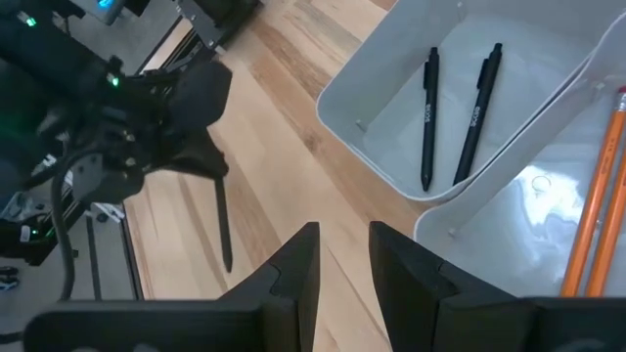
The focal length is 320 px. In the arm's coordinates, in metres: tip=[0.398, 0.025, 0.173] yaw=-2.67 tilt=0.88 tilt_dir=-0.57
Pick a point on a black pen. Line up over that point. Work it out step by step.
Black pen: pixel (431, 66)
Where the gripper would land: (444, 272)
Offset right in the picture ≈ 0.017 m (as if seen from straight overhead; perspective puts the point's pixel left of the landing spot)
Offset up in the picture ≈ 0.189 m
Picture right, in the arm's axes = (cos(yaw), sin(yaw)) = (cos(-2.67), sin(-2.67)) = (-0.891, -0.454)
Picture up, in the arm's axes = (-sin(yaw), cos(yaw)) = (0.454, -0.891)
Move = offset right × picture right + offset up × picture up = 0.017 × (-0.891, -0.454) + 0.189 × (0.454, -0.891) = (0.071, -0.176) m
Goal = tip + move = (0.398, 0.025) + (0.071, -0.176) = (0.469, -0.151) m
Distance to move = √(0.071² + (-0.176)²) = 0.190 m
Already lined up (within 0.02 m)? 0.190 ≥ 0.02, so no
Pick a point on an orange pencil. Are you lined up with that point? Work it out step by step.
Orange pencil: pixel (579, 254)
Where the gripper would land: (444, 272)
Offset right in the picture ≈ 0.088 m
Offset up in the picture ≈ 0.008 m
Picture right, in the arm's axes = (cos(yaw), sin(yaw)) = (cos(-2.67), sin(-2.67)) = (-0.891, -0.454)
Picture up, in the arm's axes = (-sin(yaw), cos(yaw)) = (0.454, -0.891)
Move = offset right × picture right + offset up × picture up = 0.088 × (-0.891, -0.454) + 0.008 × (0.454, -0.891) = (-0.075, -0.047) m
Goal = tip + move = (0.398, 0.025) + (-0.075, -0.047) = (0.323, -0.022) m
Distance to move = √((-0.075)² + (-0.047)²) = 0.089 m
Lined up (within 0.02 m)? 0.089 ≥ 0.02, so no
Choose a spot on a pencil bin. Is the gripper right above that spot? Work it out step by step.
Pencil bin: pixel (549, 30)
Where the gripper would land: (444, 272)
Offset right in the picture ≈ 0.110 m
Offset up in the picture ≈ 0.187 m
Picture right, in the arm's axes = (cos(yaw), sin(yaw)) = (cos(-2.67), sin(-2.67)) = (-0.891, -0.454)
Picture up, in the arm's axes = (-sin(yaw), cos(yaw)) = (0.454, -0.891)
Move = offset right × picture right + offset up × picture up = 0.110 × (-0.891, -0.454) + 0.187 × (0.454, -0.891) = (-0.013, -0.217) m
Goal = tip + move = (0.398, 0.025) + (-0.013, -0.217) = (0.385, -0.192) m
Distance to move = √((-0.013)² + (-0.217)²) = 0.217 m
Lined up (within 0.02 m)? 0.217 ≥ 0.02, so no
